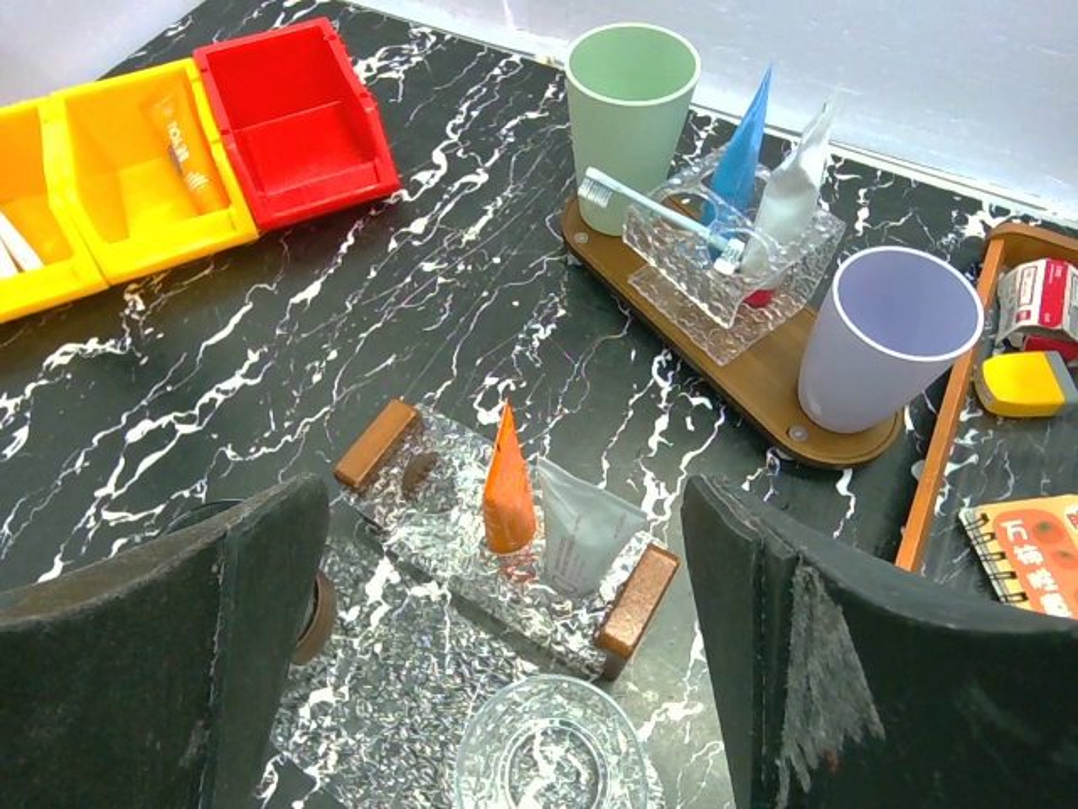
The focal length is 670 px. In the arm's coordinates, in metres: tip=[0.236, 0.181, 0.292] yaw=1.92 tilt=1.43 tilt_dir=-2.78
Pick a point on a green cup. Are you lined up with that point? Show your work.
Green cup: at (634, 71)
Where the gripper would land if lowered straight down: (545, 683)
Error right in the picture ≈ 0.074 m
Error up in the picture ≈ 0.378 m
Picture right, in the arm's axes = (cos(yaw), sin(yaw)) = (cos(1.92), sin(1.92)) = (-0.342, 0.940)
Picture up, in the arm's axes = (-sin(yaw), cos(yaw)) = (-0.940, -0.342)
Move = error right × picture right + error up × picture up = 0.074 × (-0.342, 0.940) + 0.378 × (-0.940, -0.342) = (-0.381, -0.060) m
Target = tip + move = (0.236, 0.181) + (-0.381, -0.060) = (-0.145, 0.121) m
Length of the move = √((-0.381)² + (-0.060)²) = 0.386 m
Lined up (within 0.02 m)? 0.386 ≥ 0.02, so no
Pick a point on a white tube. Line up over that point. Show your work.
White tube: at (590, 523)
Where the gripper would land if lowered straight down: (545, 683)
Error right in the picture ≈ 0.025 m
Error up in the picture ≈ 0.042 m
Picture right, in the arm's axes = (cos(yaw), sin(yaw)) = (cos(1.92), sin(1.92)) = (-0.342, 0.940)
Picture up, in the arm's axes = (-sin(yaw), cos(yaw)) = (-0.940, -0.342)
Move = error right × picture right + error up × picture up = 0.025 × (-0.342, 0.940) + 0.042 × (-0.940, -0.342) = (-0.048, 0.009) m
Target = tip + move = (0.236, 0.181) + (-0.048, 0.009) = (0.188, 0.190) m
Length of the move = √((-0.048)² + 0.009²) = 0.049 m
Lined up to begin with (within 0.02 m)? 0.049 ≥ 0.02, so no
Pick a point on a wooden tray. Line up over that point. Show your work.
Wooden tray: at (758, 380)
Where the gripper would land if lowered straight down: (545, 683)
Error right in the picture ≈ 0.150 m
Error up in the picture ≈ 0.189 m
Picture right, in the arm's axes = (cos(yaw), sin(yaw)) = (cos(1.92), sin(1.92)) = (-0.342, 0.940)
Picture up, in the arm's axes = (-sin(yaw), cos(yaw)) = (-0.940, -0.342)
Move = error right × picture right + error up × picture up = 0.150 × (-0.342, 0.940) + 0.189 × (-0.940, -0.342) = (-0.229, 0.076) m
Target = tip + move = (0.236, 0.181) + (-0.229, 0.076) = (0.007, 0.257) m
Length of the move = √((-0.229)² + 0.076²) = 0.241 m
Lined up to begin with (within 0.02 m)? 0.241 ≥ 0.02, so no
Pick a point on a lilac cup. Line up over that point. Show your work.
Lilac cup: at (900, 316)
Where the gripper would land if lowered straight down: (545, 683)
Error right in the picture ≈ 0.216 m
Error up in the picture ≈ 0.184 m
Picture right, in the arm's axes = (cos(yaw), sin(yaw)) = (cos(1.92), sin(1.92)) = (-0.342, 0.940)
Picture up, in the arm's axes = (-sin(yaw), cos(yaw)) = (-0.940, -0.342)
Move = error right × picture right + error up × picture up = 0.216 × (-0.342, 0.940) + 0.184 × (-0.940, -0.342) = (-0.247, 0.140) m
Target = tip + move = (0.236, 0.181) + (-0.247, 0.140) = (-0.011, 0.321) m
Length of the move = √((-0.247)² + 0.140²) = 0.284 m
Lined up to begin with (within 0.02 m)? 0.284 ≥ 0.02, so no
